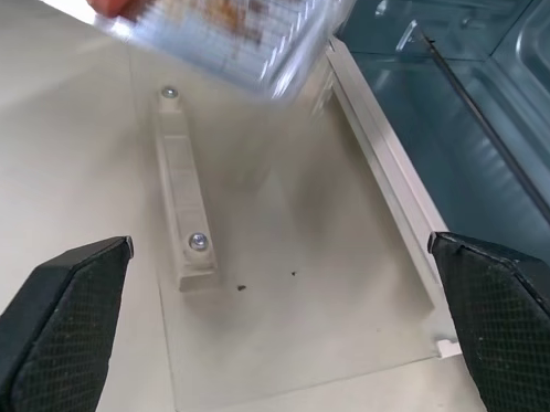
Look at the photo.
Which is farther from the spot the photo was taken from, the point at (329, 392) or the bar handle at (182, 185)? the bar handle at (182, 185)
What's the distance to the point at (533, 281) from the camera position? 0.071m
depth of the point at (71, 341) 0.068m
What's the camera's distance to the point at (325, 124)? 0.324m
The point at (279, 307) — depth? 0.224m
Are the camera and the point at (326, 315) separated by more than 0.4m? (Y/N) N
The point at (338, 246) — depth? 0.257m
